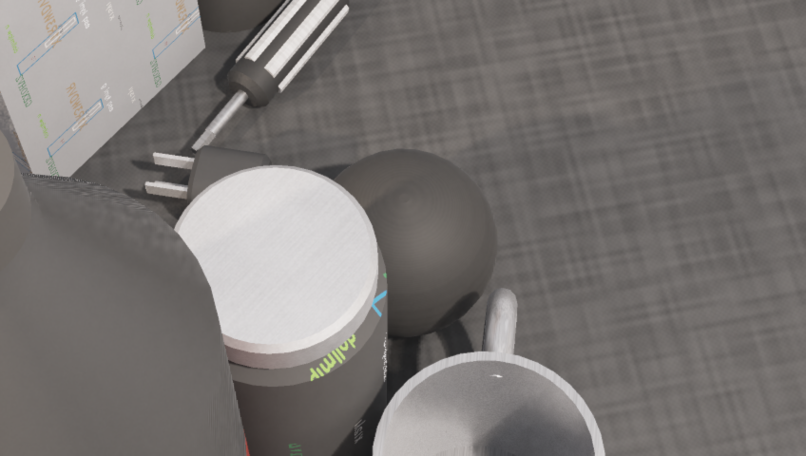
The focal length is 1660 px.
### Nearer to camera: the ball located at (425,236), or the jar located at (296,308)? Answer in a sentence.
The nearer one is the jar.

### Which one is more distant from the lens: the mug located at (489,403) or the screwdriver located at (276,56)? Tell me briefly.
Farther: the screwdriver

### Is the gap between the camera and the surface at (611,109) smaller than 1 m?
Yes.

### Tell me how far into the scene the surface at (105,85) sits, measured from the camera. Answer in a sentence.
I'd estimate 0.623 m.

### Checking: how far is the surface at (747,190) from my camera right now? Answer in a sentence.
The camera is 0.644 m from the surface at (747,190).

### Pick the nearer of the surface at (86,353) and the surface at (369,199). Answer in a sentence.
The surface at (86,353) is closer to the camera.

